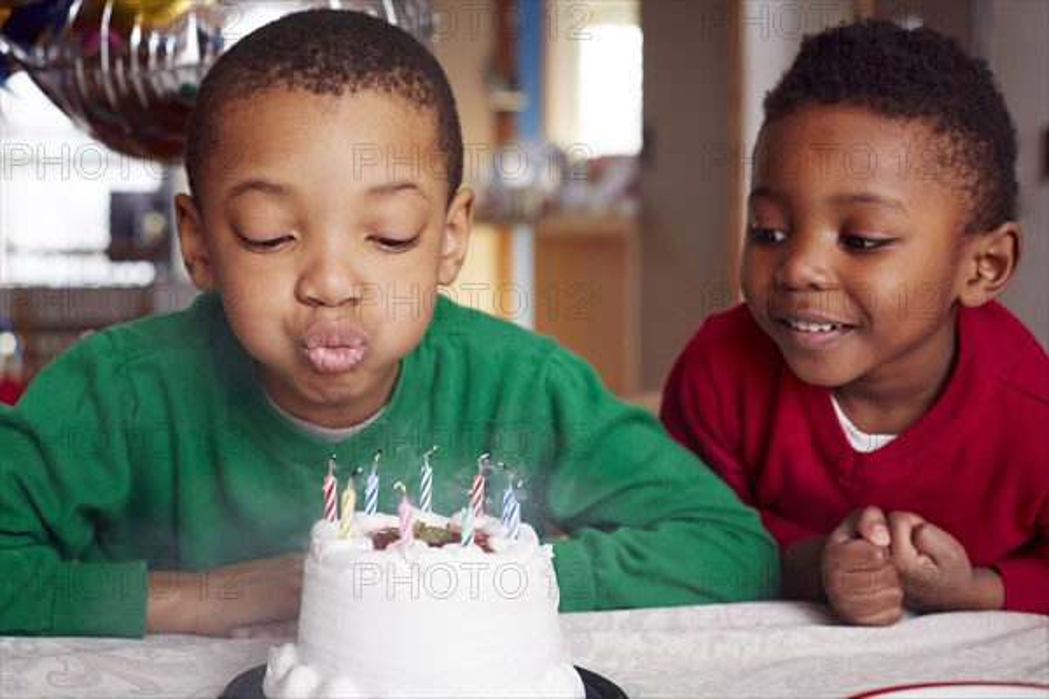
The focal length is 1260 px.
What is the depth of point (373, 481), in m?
0.741
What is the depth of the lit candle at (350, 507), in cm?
69.0
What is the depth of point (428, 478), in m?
0.778
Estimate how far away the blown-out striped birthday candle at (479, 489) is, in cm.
73.2
